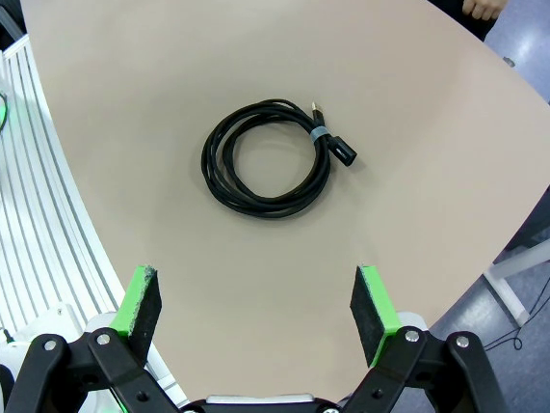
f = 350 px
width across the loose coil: 152 mm
